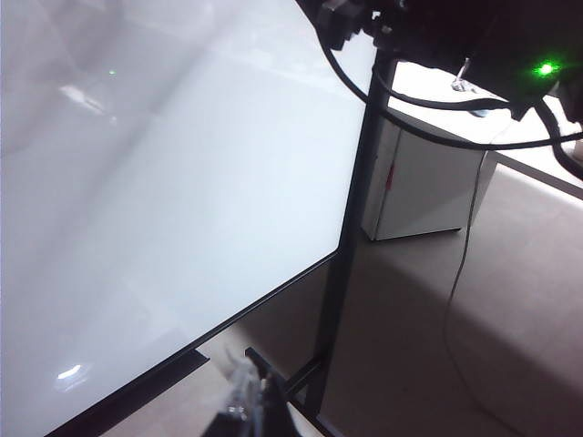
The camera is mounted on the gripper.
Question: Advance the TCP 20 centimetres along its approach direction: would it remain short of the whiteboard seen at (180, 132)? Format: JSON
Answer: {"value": true}

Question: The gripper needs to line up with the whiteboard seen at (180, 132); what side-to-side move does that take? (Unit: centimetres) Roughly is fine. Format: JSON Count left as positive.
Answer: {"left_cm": 11}

